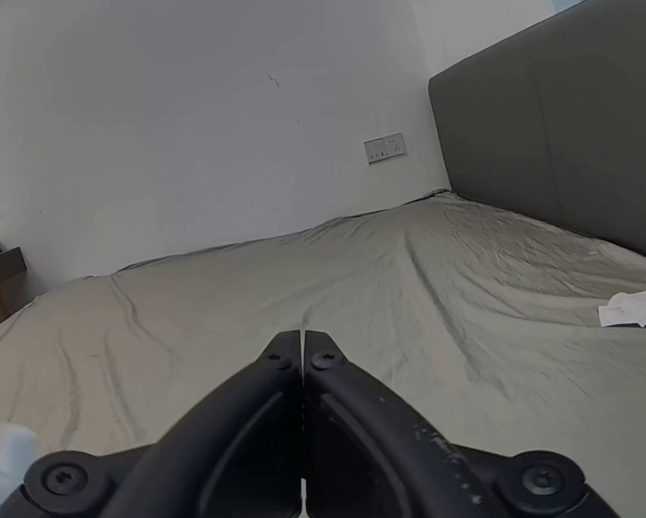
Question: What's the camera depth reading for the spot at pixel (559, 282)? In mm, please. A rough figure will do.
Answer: 566 mm

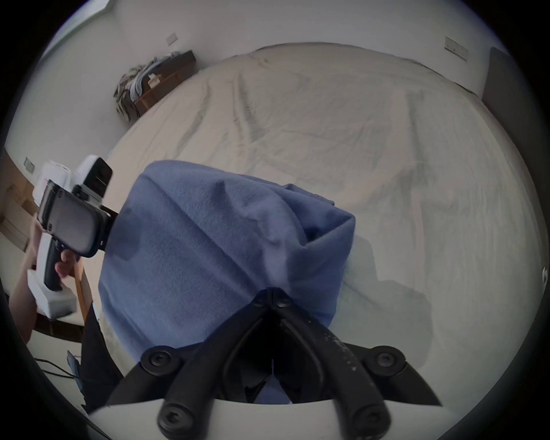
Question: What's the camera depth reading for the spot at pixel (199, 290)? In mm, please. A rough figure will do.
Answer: 111 mm

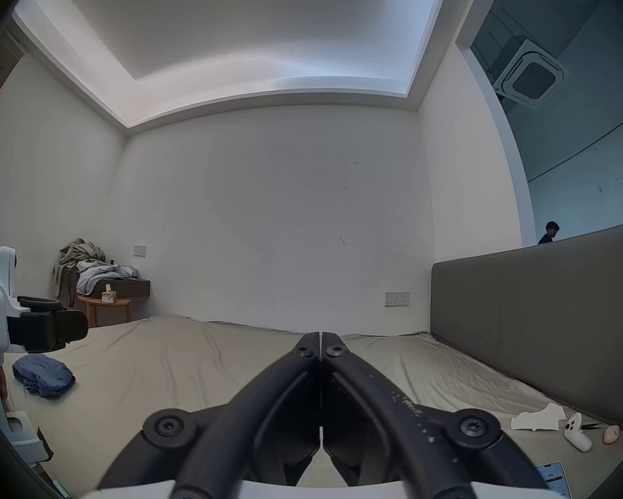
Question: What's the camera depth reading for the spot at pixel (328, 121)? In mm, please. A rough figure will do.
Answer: 1639 mm

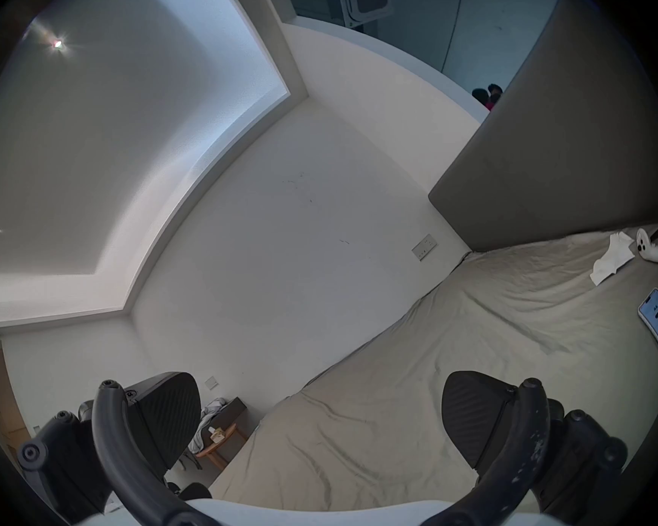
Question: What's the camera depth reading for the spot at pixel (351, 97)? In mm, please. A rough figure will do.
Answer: 1138 mm

